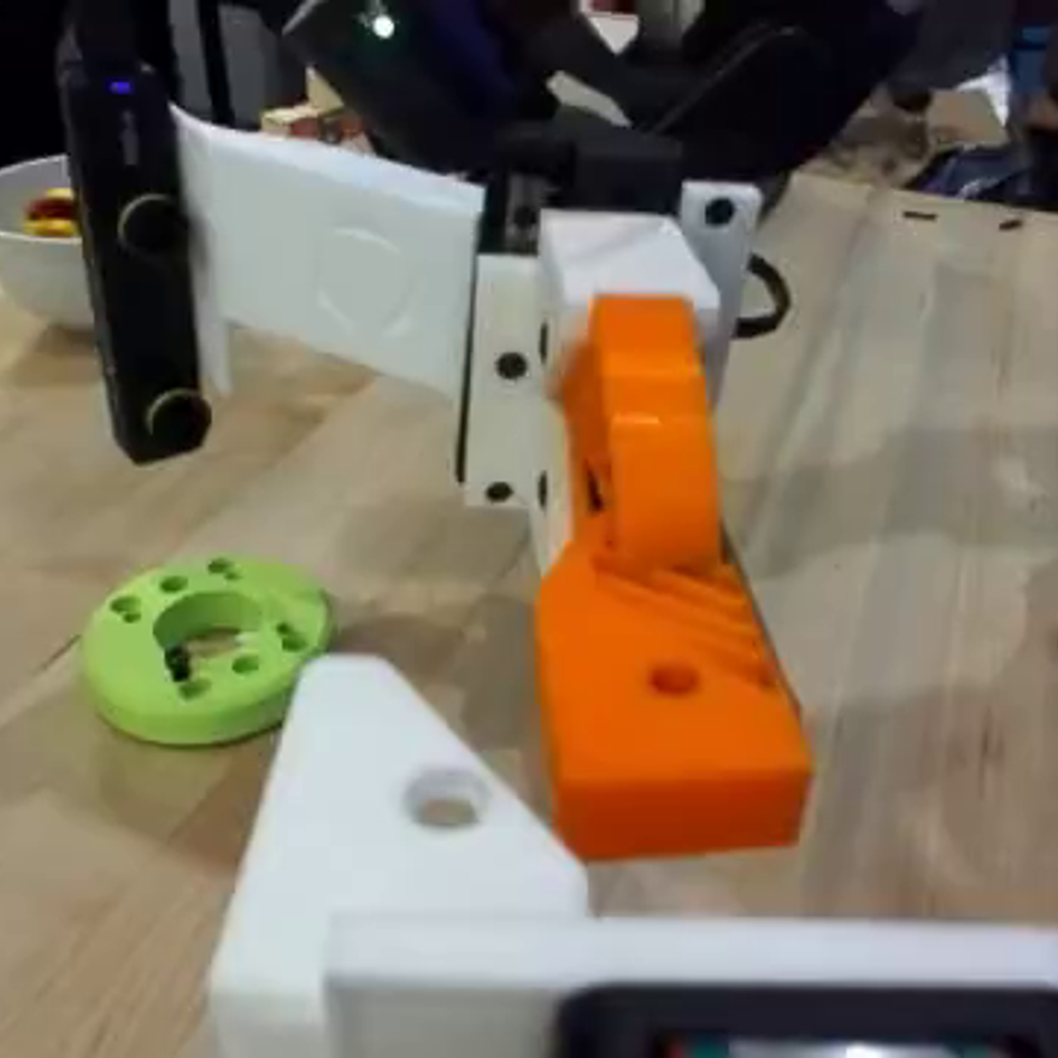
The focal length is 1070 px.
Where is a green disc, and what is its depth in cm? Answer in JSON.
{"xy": [207, 633], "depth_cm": 41.1}
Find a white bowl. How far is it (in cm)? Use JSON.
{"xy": [36, 263], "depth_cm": 55.2}
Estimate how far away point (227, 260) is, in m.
0.304
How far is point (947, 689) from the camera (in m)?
0.414
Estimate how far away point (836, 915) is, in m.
0.330
